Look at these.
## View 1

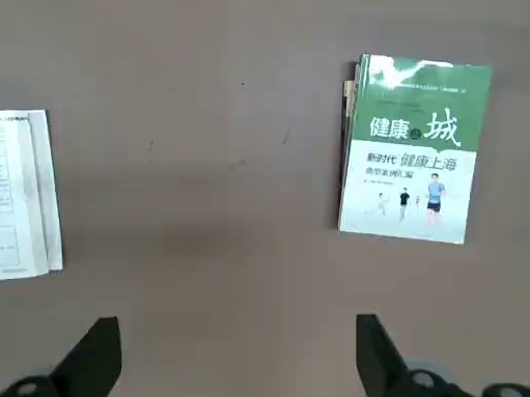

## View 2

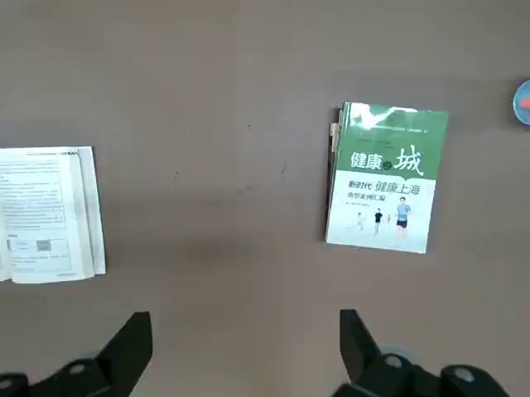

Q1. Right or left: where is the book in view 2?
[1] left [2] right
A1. 2

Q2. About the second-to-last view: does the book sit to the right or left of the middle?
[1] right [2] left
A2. 1

